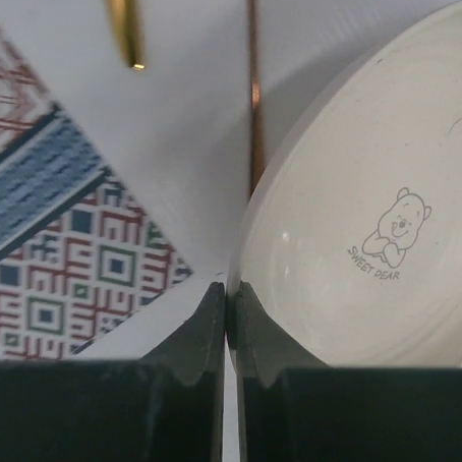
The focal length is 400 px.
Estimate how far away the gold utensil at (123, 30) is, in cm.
22.2
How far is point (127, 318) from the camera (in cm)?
26.6
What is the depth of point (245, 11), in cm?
21.8
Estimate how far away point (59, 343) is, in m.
0.270
